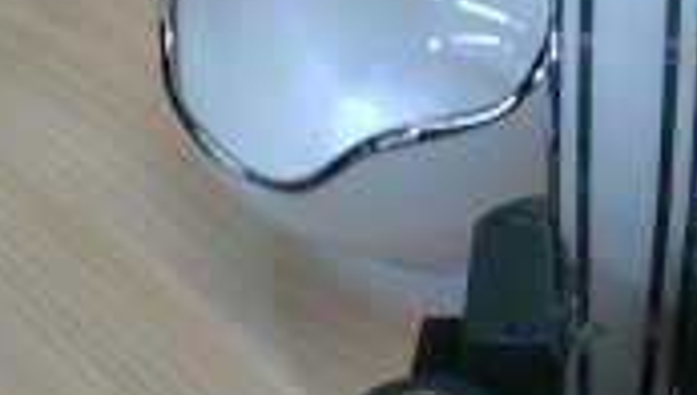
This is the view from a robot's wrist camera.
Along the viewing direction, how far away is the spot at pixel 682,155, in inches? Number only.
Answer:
3.3
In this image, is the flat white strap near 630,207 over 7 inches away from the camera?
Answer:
no
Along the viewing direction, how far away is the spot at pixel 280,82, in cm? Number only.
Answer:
28.2
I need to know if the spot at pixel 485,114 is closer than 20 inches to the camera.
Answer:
yes
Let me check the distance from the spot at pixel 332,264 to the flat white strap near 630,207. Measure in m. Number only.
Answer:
0.195
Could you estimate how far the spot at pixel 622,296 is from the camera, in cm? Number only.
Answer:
9.0
